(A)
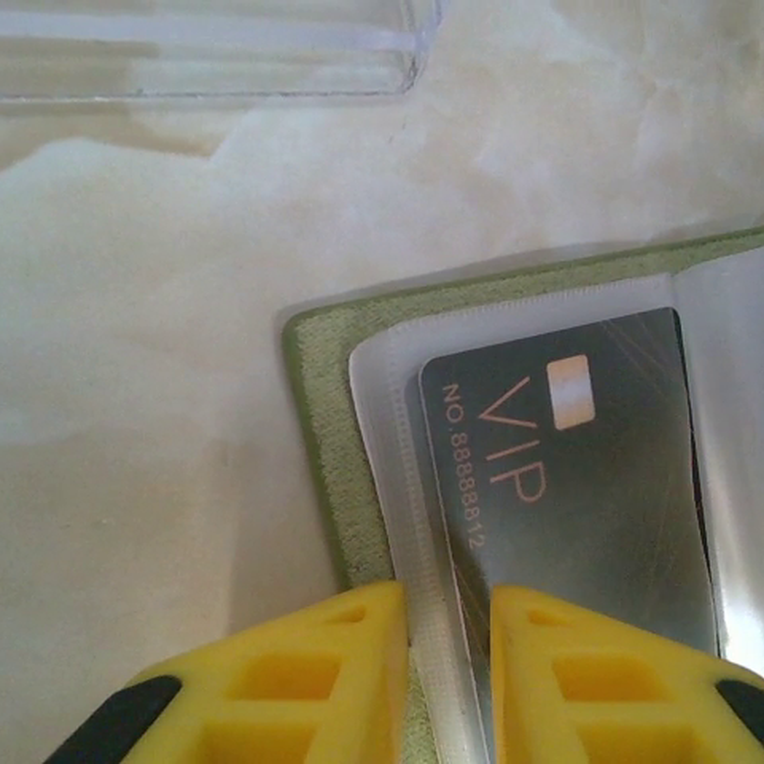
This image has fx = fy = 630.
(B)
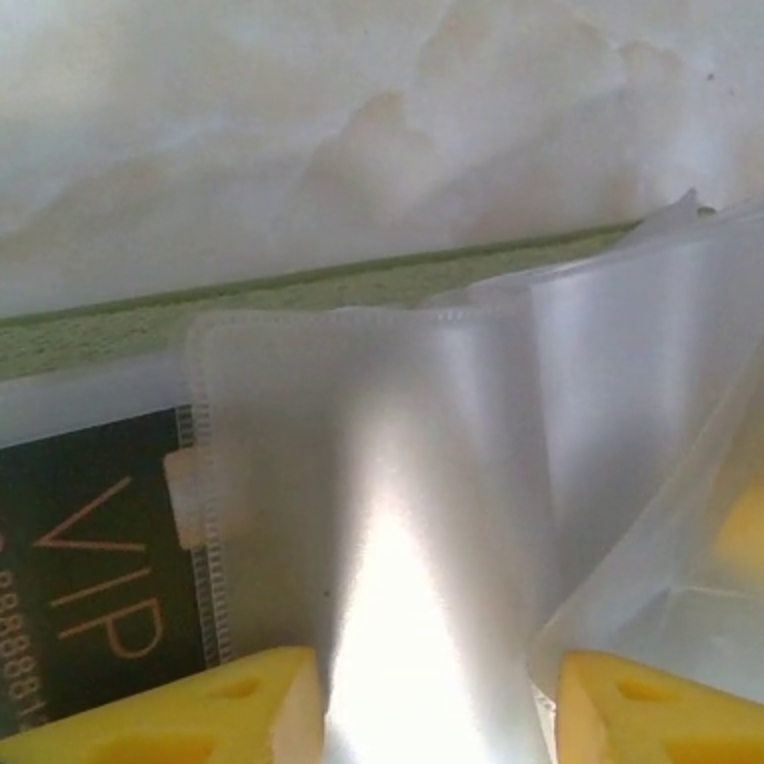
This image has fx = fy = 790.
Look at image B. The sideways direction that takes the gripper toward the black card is left.
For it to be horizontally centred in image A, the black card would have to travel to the left.
